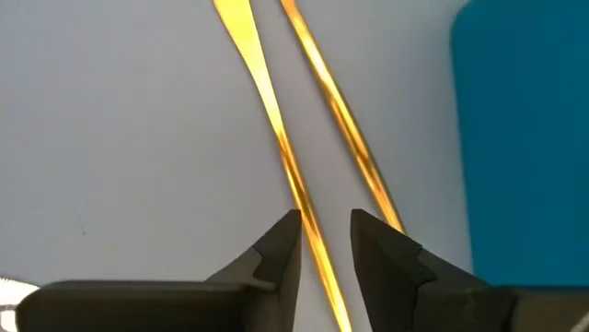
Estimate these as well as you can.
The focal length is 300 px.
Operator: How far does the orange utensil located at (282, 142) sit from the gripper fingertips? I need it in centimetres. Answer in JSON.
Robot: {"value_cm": 4.4}
